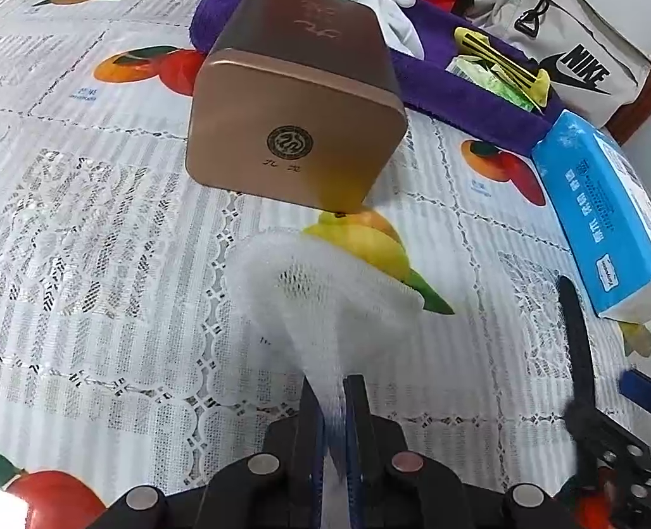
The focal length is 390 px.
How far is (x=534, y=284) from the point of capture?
0.670 ft

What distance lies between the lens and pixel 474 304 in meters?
0.18

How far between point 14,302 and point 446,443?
17.0cm

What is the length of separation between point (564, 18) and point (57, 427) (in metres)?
0.60

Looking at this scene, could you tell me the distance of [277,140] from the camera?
5.69 inches

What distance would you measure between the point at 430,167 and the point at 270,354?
0.16 meters

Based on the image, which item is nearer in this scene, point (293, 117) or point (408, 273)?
point (293, 117)

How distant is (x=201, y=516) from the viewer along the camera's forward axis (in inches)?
2.32

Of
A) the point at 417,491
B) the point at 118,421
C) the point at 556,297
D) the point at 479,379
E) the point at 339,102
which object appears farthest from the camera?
the point at 556,297

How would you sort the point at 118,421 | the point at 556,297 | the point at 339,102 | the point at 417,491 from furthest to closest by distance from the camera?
the point at 556,297 > the point at 339,102 > the point at 118,421 > the point at 417,491

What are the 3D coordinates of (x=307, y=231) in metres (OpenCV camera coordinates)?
(-0.008, -0.014, 0.168)

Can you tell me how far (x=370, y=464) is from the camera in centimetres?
7.6

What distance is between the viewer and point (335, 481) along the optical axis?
4.38 inches

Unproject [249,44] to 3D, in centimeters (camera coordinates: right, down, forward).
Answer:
(-2.8, -8.2, 12.6)

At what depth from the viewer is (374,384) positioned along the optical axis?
0.454ft

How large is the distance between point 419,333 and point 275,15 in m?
0.15

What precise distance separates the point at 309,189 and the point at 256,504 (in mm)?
129

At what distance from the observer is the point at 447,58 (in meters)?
0.35

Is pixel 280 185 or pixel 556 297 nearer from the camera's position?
pixel 280 185

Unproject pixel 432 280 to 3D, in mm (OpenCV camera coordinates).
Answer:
(50, 7, 177)

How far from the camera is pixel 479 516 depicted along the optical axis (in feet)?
0.20

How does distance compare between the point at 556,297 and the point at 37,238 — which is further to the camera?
the point at 556,297
